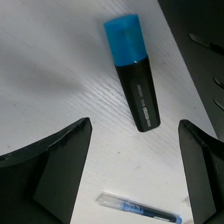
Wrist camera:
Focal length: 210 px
<question>In this image, how far are the gripper's fingertips from the pen near 138,208?</question>
<answer>approximately 16.6 centimeters</answer>
<question>Distance from the end of the fingers to the blue-capped highlighter near 133,84, please.</question>
<answer>approximately 3.4 centimeters</answer>
